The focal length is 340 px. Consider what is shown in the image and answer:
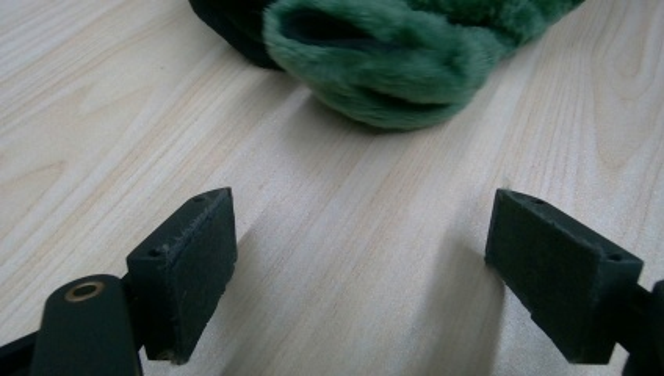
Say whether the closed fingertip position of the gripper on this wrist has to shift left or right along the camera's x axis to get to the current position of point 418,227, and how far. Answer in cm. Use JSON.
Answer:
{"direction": "right", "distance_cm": 1.8}

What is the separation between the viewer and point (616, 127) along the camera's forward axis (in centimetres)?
12.9

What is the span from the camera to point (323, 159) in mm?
121

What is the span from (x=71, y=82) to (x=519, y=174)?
0.178 m

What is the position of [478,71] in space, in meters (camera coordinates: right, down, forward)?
(0.046, -0.037, 0.107)

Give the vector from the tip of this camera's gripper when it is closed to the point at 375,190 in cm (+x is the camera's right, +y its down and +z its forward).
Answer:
(0.5, -0.7, 0.2)

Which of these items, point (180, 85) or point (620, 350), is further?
point (180, 85)

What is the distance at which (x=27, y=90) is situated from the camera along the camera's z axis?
0.136 m

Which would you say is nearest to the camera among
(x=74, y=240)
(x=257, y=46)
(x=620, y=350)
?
(x=620, y=350)

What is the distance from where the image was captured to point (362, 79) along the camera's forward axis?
10.3 centimetres

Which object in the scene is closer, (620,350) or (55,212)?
(620,350)

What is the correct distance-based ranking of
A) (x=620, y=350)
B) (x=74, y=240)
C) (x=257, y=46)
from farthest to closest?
(x=257, y=46), (x=74, y=240), (x=620, y=350)

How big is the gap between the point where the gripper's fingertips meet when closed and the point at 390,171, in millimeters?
18

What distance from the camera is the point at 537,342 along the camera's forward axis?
0.306ft

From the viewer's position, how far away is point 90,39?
151mm

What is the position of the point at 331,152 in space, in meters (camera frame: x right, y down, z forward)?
(0.000, -0.013, 0.123)

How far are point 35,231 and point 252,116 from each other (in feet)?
0.262

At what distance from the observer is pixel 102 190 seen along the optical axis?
0.377 feet

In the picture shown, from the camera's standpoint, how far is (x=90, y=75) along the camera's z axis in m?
0.140

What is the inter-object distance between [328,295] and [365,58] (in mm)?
70

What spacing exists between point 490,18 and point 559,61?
0.169 ft

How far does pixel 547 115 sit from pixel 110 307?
5.90 inches

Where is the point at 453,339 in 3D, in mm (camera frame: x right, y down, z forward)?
(34, 42, 94)

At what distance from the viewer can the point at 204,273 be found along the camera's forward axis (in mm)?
71

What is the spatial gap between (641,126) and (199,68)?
0.580 feet

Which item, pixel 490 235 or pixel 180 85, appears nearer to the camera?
pixel 490 235

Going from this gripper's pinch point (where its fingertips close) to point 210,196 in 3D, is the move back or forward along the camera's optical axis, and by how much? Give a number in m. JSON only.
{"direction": "back", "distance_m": 0.033}
